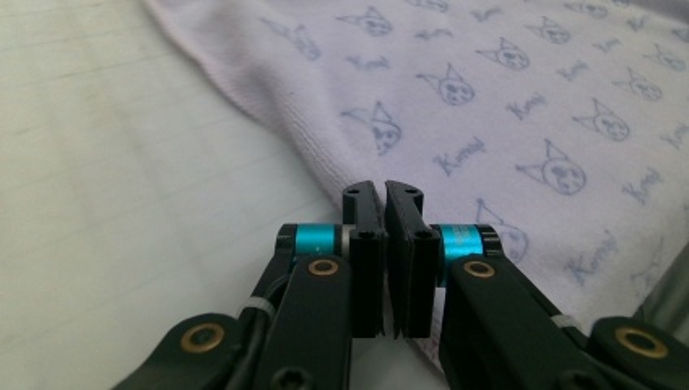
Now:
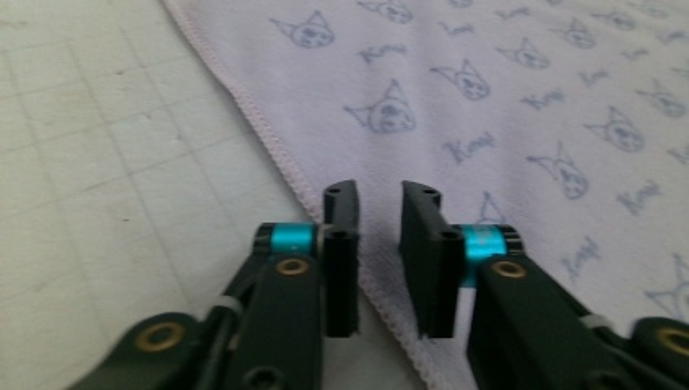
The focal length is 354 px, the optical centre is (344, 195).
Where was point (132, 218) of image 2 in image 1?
[100, 95]
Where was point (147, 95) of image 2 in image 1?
[118, 20]
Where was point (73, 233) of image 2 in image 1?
[52, 101]
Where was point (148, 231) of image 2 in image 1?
[112, 103]
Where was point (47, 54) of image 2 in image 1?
out of view
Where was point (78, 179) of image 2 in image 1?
[58, 70]
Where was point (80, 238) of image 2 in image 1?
[57, 104]
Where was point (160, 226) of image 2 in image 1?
[121, 101]
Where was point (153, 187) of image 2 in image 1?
[118, 78]
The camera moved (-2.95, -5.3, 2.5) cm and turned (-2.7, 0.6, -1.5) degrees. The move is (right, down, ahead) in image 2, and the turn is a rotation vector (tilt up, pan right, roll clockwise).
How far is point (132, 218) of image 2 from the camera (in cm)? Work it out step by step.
Match in image 1: (100, 95)
Lens distortion: small
Corrected for the turn = (100, 95) rotated by (2.7, -0.6, 1.5) degrees = (94, 69)
Disparity in y = 69 - 218 = -149 px
Pixels from centre = 69 - 195 = -126 px
Depth = (focal length * move down - pixels from centre * move ahead) / disparity = (354 * (-5.3) - (-126) * 2.5) / (-149) = (-1876.2 - (-315)) / (-149) = -1561.2 / (-149) = 10.5 cm
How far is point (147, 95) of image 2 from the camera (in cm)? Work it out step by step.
Match in image 1: (118, 20)
Lens distortion: small
Corrected for the turn = (118, 20) rotated by (2.7, -0.6, 1.5) degrees = (112, -9)
Disparity in y = -9 - 95 = -104 px
Pixels from centre = -9 - 195 = -204 px
Depth = (focal length * move down - pixels from centre * move ahead) / disparity = (354 * (-5.3) - (-204) * 2.5) / (-104) = (-1876.2 - (-510)) / (-104) = -1366.2 / (-104) = 13.1 cm
